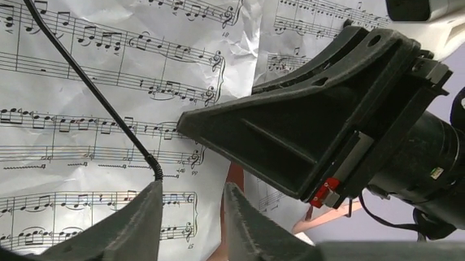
Input: In gripper-forward terms, how far away is the page at (158,25) from the tips in cm?
Output: Estimated 7.6 centimetres.
Input: Operator check: the page at (158,25) left or right of TCP?
Output: My answer: left.
